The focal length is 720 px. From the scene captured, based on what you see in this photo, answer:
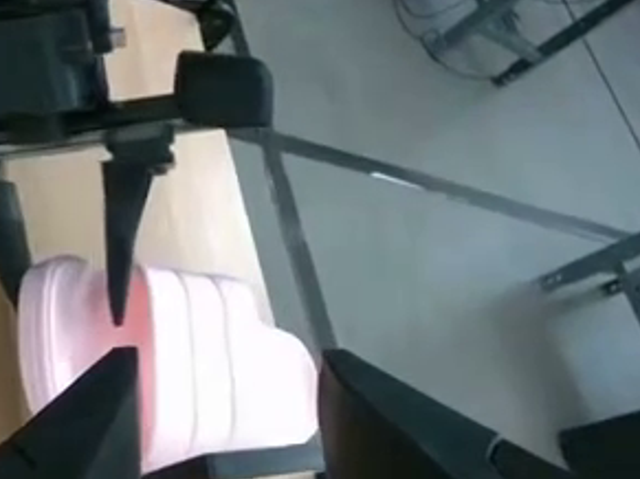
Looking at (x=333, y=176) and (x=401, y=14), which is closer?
(x=333, y=176)

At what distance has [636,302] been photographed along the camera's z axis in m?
2.935

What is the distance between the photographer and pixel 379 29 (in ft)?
10.317

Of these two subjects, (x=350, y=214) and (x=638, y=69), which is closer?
(x=350, y=214)

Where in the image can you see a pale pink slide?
(172, 374)

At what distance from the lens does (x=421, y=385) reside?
2175 mm

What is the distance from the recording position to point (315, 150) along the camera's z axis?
236.0 centimetres

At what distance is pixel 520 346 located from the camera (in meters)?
2.689

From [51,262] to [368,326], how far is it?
186.9cm

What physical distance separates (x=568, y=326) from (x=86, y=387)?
310.5 cm

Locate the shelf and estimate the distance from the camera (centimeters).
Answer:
(216, 475), 25.2 centimeters

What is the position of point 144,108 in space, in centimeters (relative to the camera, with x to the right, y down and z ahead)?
(-7.2, -5.3, 28.6)

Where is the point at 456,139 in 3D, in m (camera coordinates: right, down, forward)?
(0.542, -0.412, 3.136)

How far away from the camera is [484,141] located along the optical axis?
331.6 cm

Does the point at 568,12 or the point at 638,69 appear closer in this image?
the point at 568,12

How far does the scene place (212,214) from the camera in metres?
0.524

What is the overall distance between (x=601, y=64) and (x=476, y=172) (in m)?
2.160

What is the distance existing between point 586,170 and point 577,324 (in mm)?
1199

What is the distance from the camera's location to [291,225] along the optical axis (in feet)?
6.881
